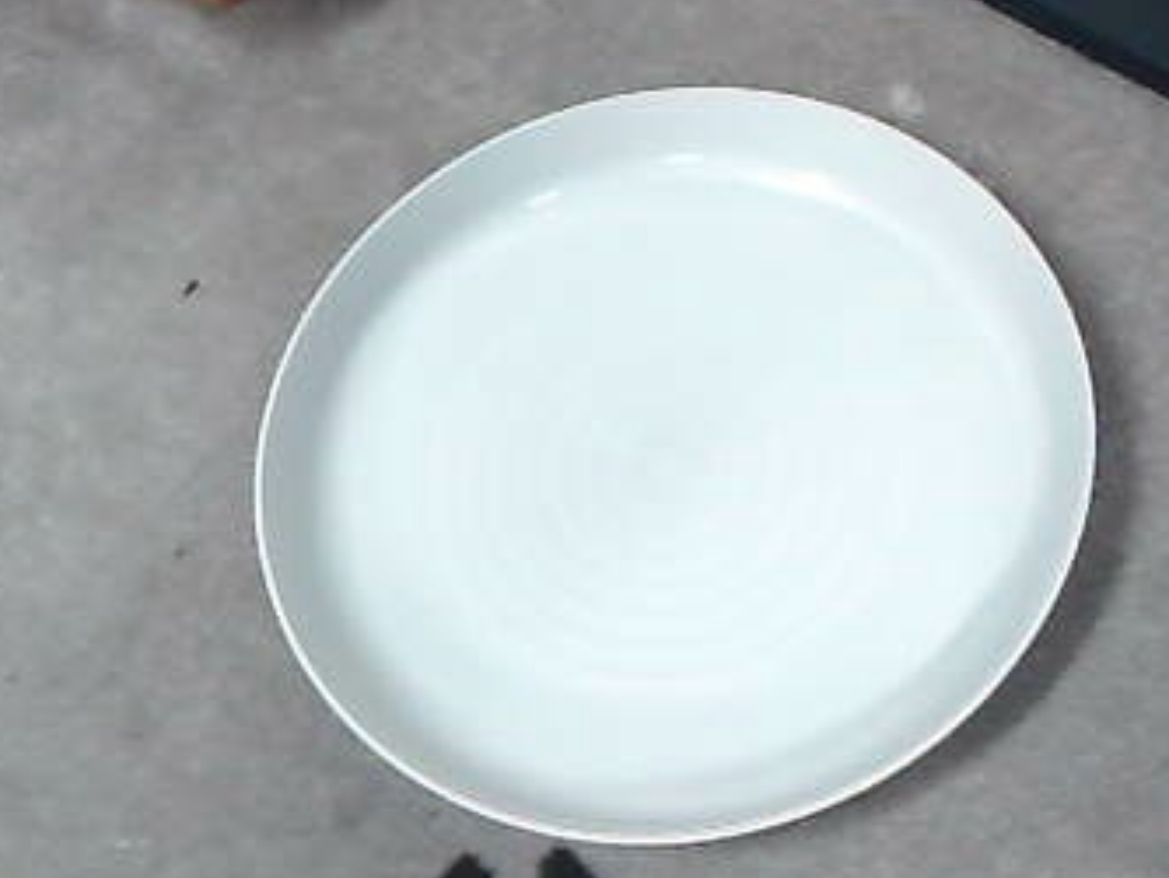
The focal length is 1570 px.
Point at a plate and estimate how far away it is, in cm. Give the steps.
Position in the image: (677, 459)
Opposite edges: (257, 465), (1093, 465)
Span in the image = 1093 - 257 = 836 px
Actual span ≈ 18.4 cm
Distance from the camera = focal length × actual span / span in the image = 1570 × 18.4 / 836 = 34.6 cm
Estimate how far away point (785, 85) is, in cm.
39.9
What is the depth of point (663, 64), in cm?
41.0
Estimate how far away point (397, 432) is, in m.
0.380
